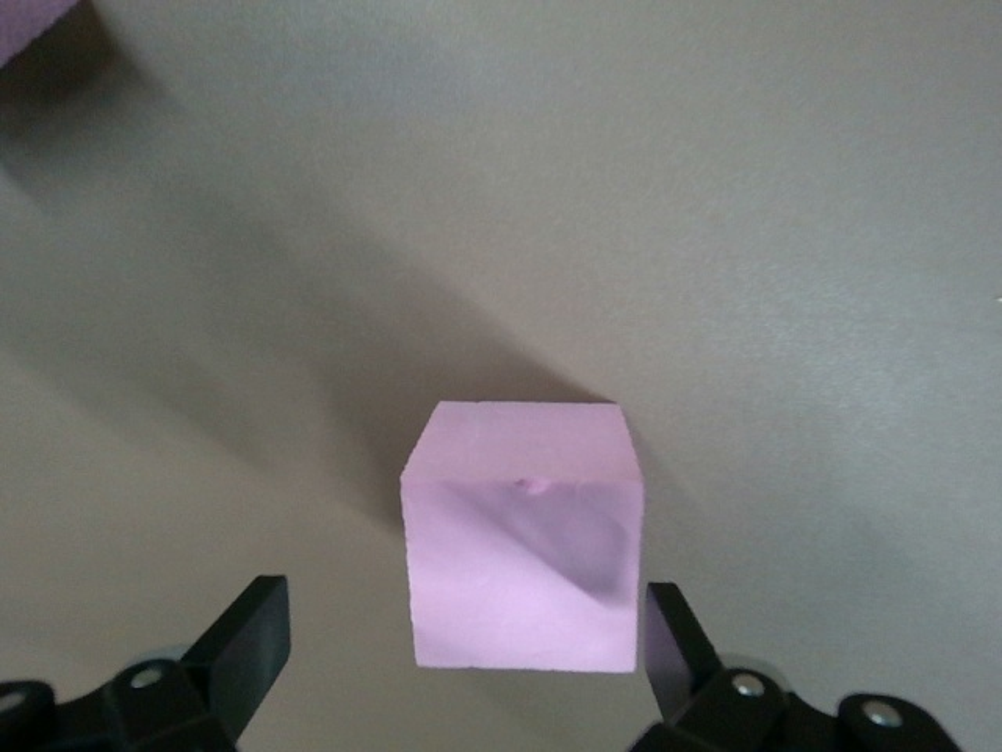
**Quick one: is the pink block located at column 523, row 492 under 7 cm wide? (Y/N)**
Y

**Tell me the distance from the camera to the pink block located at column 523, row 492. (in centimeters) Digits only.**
14.5

